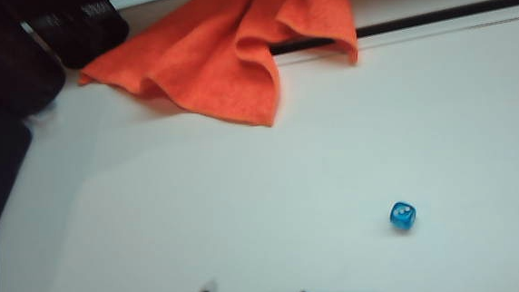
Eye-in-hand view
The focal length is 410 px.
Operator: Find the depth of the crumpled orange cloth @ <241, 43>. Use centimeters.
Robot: Approximately 35.2 cm
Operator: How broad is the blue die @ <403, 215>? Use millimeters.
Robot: Approximately 14 mm
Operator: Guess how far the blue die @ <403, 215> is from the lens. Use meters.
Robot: Approximately 0.230 m
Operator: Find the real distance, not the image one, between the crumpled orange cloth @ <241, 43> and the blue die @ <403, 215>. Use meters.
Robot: Approximately 0.204 m
